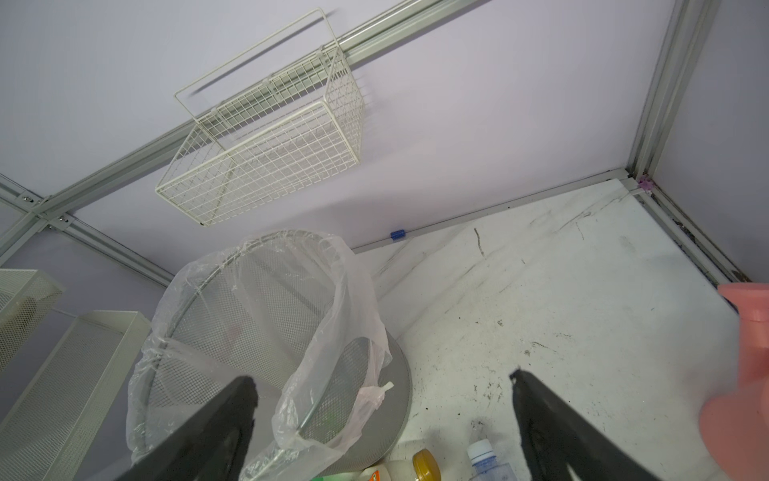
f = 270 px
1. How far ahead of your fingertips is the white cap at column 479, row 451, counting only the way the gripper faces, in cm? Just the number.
12.6
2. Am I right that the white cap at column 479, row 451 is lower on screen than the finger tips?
yes
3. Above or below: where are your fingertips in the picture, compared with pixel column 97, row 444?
above
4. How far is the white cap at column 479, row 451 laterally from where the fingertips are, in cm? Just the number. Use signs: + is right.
12.9
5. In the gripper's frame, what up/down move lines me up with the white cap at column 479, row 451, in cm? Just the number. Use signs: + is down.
29.9
